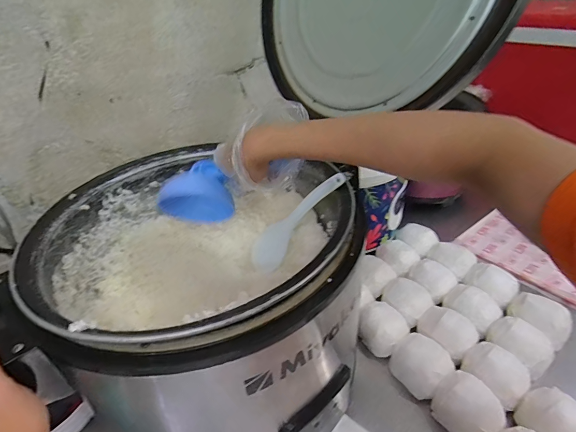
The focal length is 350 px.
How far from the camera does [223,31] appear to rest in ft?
1.96

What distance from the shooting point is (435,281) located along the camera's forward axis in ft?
2.10

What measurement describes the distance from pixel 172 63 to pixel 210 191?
25.3 centimetres

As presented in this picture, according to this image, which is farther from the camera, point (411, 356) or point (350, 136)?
point (411, 356)

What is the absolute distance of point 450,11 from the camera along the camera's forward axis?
14.12 inches

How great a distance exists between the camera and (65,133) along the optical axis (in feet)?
1.60

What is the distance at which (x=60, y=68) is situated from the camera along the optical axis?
461 millimetres

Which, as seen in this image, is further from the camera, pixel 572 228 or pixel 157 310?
pixel 157 310

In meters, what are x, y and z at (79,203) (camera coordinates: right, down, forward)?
(-0.259, -0.015, 0.444)

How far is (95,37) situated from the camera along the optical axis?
0.47 m

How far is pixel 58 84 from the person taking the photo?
0.47 meters

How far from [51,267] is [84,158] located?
19.5 cm

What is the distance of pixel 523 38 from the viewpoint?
90.7 cm

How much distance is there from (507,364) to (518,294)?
0.16m

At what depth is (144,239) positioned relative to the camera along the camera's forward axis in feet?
1.74

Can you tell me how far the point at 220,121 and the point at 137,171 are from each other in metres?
0.21

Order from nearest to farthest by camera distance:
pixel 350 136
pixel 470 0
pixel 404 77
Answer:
pixel 350 136 < pixel 470 0 < pixel 404 77

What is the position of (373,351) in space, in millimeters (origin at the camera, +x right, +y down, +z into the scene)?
(138, 218, 560)

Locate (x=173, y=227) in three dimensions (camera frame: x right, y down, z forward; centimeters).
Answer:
(-17.8, 1.9, 55.3)

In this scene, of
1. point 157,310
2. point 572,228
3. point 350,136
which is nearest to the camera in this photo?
point 572,228

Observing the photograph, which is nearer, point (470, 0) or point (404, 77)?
point (470, 0)

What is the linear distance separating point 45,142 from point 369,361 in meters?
0.57

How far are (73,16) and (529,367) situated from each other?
0.77 meters
